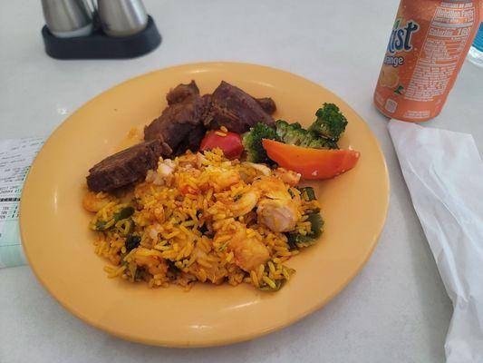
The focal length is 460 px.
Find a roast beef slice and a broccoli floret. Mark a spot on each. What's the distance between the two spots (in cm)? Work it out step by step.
Roast beef slice: at (124, 167), depth ~ 35.7 cm
Broccoli floret: at (302, 136), depth ~ 38.1 cm
Gap across the image ~ 14.3 cm
Depth gap = 38.1 - 35.7 = 2.4 cm
Straight-line distance = sqrt(gap across the image**2 + depth gap**2) = sqrt(14.3**2 + 2.4**2) = 14.5 cm
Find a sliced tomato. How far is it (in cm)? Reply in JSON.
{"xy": [311, 160], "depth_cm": 35.6}
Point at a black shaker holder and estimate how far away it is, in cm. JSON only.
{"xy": [102, 44], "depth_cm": 52.4}
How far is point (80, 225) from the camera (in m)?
0.340
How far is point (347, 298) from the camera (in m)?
0.319
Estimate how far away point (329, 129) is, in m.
0.367
